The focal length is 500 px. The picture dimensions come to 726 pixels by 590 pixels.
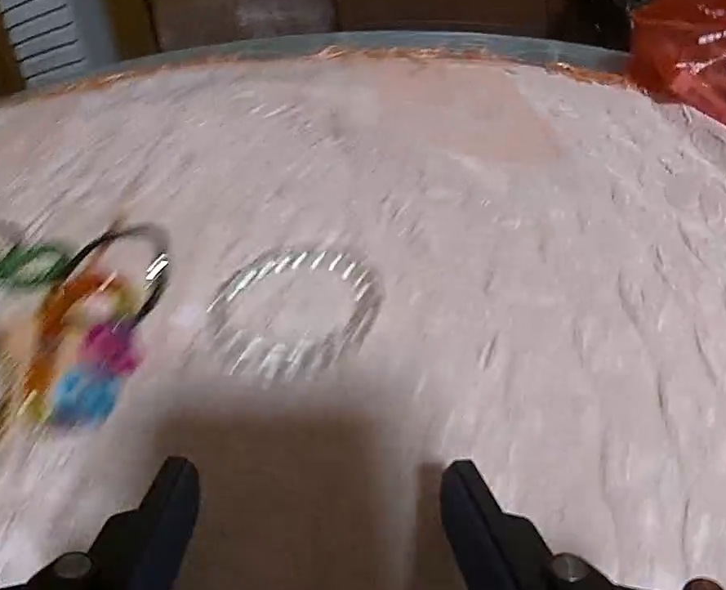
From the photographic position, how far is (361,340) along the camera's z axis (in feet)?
0.550

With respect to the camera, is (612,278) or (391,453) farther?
(612,278)

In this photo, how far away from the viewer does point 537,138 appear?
10.40 inches

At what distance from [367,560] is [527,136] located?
0.238 meters

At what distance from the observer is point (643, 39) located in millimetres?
322

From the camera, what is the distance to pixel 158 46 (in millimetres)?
860

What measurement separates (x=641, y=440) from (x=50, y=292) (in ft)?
0.794

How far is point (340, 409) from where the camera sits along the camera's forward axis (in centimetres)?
14.8

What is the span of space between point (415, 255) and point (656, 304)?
0.100 m

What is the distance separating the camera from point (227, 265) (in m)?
0.199

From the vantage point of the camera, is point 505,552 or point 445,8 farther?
point 445,8

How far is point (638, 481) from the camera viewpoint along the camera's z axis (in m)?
0.124

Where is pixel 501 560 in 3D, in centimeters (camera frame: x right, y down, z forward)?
(2.5, 4.6, 7.6)

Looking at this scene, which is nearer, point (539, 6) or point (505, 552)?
point (505, 552)

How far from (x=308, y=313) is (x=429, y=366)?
0.048 meters

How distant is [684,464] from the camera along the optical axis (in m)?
0.126

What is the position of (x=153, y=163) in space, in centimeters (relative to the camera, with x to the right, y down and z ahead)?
(-12.3, -8.0, 27.3)

